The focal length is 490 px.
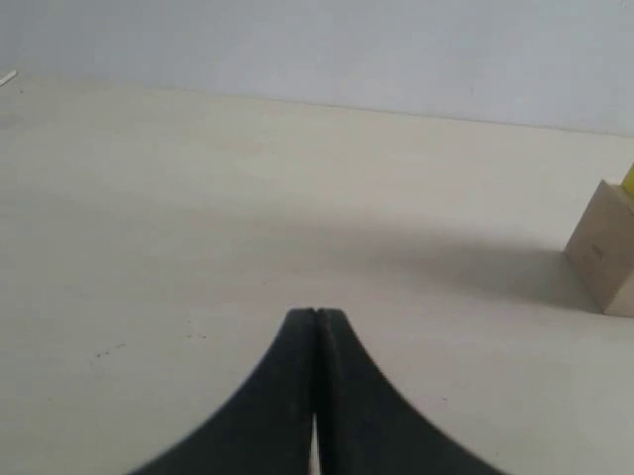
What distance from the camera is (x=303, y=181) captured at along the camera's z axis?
1.654ft

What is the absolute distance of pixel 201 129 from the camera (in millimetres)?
575

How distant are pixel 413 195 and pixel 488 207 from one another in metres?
0.08

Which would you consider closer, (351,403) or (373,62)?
(351,403)

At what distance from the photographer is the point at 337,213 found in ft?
1.52

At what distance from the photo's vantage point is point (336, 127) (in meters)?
0.61

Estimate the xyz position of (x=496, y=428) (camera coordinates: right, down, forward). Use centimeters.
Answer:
(11.0, 13.0, 29.9)

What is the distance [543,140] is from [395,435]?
2.141 ft

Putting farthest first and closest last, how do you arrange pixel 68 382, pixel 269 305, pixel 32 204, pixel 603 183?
pixel 32 204
pixel 603 183
pixel 269 305
pixel 68 382

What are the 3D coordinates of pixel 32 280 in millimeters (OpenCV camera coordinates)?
(-206, 47, 358)

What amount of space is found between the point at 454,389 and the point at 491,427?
0.100ft

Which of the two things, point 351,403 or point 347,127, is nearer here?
point 351,403

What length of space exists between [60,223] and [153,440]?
22.2cm

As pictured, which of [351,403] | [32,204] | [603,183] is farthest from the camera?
[32,204]

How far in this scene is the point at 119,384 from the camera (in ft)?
0.98

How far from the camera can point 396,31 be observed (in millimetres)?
606

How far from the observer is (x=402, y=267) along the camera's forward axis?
409 millimetres

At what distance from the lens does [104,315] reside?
1.114 ft

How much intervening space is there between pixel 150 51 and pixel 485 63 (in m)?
0.43

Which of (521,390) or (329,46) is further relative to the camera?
(329,46)

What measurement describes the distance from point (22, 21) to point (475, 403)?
26.16 inches

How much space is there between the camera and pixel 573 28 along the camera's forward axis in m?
0.60

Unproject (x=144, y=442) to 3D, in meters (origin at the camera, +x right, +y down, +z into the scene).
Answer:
(-0.094, 0.125, 0.271)
